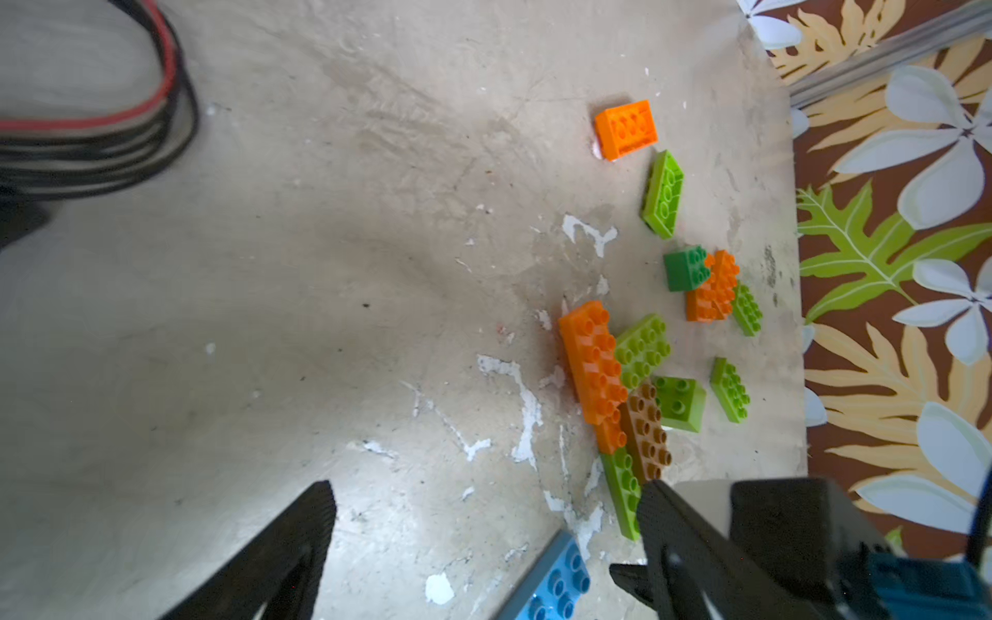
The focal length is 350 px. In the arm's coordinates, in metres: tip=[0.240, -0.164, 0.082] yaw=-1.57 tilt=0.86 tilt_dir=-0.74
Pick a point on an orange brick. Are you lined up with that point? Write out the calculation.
Orange brick: at (625, 125)
Spot straight below the gripper: (392, 446)
Gap right in the image ≈ 0.165 m
Gap up in the image ≈ 0.193 m
Image right, in the arm's axes = (cos(yaw), sin(yaw)) = (cos(-1.57), sin(-1.57)) = (0.001, -1.000)
Image up, in the arm's axes = (-sin(yaw), cos(yaw)) = (1.000, 0.001)
Move = gap right × image right + gap up × image up = 0.165 × (0.001, -1.000) + 0.193 × (1.000, 0.001) = (0.193, -0.165) m
Goal = tip + move = (0.240, -0.164) + (0.193, -0.165) = (0.433, -0.329) m
Length of the move = √(0.193² + (-0.165)²) = 0.254 m
Lined up (within 0.02 m)? 0.254 ≥ 0.02, so no
